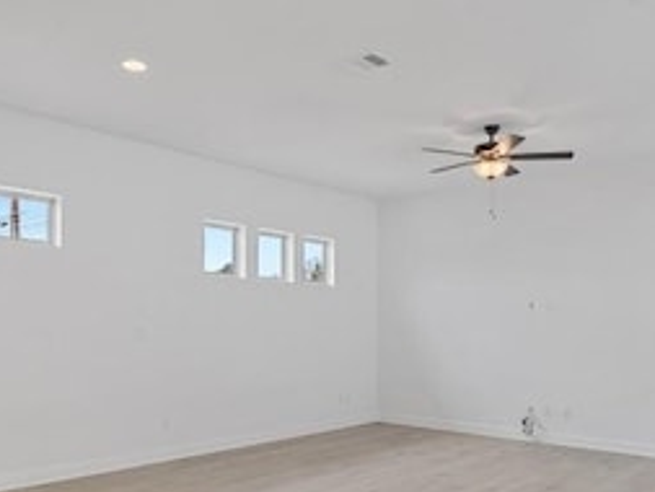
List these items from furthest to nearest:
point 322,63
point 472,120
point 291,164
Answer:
1. point 291,164
2. point 472,120
3. point 322,63

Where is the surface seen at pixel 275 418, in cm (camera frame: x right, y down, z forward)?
(-61, 203, 753)

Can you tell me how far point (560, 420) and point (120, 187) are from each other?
5.23 m

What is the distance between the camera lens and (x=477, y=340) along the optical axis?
26.4ft

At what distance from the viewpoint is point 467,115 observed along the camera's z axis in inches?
217

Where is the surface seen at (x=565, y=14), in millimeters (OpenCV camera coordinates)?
(1272, -1210, 3774)

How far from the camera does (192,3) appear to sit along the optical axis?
3.68m

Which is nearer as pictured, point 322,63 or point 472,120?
point 322,63

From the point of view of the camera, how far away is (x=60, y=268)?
568 cm

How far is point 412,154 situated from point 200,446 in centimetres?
366

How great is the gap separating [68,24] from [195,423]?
4084 millimetres

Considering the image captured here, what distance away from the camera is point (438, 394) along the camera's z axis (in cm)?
833

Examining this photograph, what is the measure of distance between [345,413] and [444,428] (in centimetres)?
127

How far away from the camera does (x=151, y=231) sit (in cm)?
645

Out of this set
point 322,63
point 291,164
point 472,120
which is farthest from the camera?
point 291,164

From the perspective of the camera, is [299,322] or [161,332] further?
[299,322]

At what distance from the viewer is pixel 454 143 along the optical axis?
6.36 metres

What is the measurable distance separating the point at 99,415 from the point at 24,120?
258cm

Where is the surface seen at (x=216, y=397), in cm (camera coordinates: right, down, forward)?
(-119, 163, 689)

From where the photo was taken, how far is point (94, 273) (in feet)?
19.4

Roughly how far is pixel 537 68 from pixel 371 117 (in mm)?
1488

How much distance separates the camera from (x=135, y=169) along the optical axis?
20.9ft
